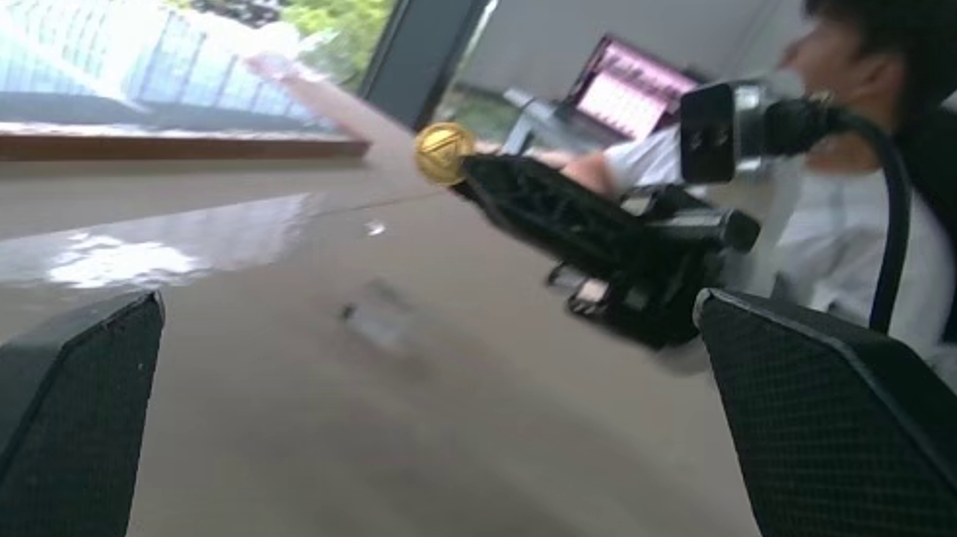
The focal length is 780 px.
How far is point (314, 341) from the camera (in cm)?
37.1
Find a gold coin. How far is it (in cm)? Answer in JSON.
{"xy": [442, 144], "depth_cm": 30.8}
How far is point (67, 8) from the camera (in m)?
0.63
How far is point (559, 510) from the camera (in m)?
0.34
